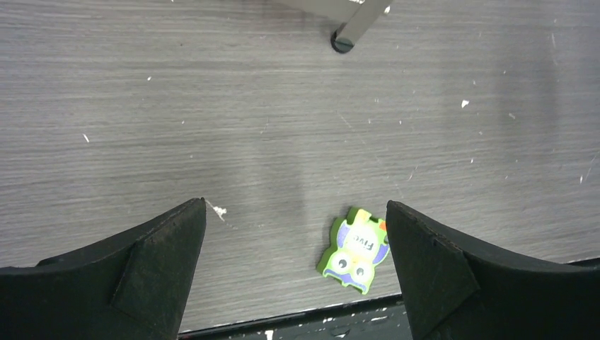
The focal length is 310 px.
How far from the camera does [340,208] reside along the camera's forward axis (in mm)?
293

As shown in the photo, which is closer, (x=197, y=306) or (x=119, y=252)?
(x=119, y=252)

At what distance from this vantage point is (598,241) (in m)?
0.369

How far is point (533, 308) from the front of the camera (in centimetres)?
5.6

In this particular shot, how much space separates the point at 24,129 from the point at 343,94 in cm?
26.7

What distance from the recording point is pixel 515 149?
344 mm

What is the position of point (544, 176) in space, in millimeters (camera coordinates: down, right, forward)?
(6, 286, 352)

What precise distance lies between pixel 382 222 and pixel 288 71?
165mm

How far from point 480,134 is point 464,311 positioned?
0.308m

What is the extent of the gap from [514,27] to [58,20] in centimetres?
45.6

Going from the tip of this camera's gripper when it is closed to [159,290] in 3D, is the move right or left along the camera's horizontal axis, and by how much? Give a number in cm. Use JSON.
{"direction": "left", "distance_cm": 4.4}

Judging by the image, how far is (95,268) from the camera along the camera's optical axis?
0.069m

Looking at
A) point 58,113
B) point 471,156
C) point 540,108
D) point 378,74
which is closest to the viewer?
point 58,113

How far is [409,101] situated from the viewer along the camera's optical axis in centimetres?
31.4

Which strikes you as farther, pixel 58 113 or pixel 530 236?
pixel 530 236

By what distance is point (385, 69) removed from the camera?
309 mm

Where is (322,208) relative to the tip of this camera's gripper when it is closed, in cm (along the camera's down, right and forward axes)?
(1.7, 2.4, 13.9)

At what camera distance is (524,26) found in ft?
1.156

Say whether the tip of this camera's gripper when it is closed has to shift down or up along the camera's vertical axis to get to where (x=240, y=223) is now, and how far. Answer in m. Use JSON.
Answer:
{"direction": "down", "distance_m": 0.028}

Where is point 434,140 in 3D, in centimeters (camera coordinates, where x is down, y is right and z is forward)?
(-3.3, 14.2, 32.0)

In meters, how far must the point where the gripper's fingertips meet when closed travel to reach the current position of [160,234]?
0.065

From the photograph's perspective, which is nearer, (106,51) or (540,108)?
(106,51)

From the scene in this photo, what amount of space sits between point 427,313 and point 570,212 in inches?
15.03

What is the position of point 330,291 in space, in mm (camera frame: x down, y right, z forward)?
(113, 29, 288)

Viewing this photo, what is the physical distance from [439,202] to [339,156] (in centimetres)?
12.0

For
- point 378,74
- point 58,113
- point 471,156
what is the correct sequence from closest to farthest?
1. point 58,113
2. point 378,74
3. point 471,156

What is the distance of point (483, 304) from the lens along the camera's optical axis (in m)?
0.071
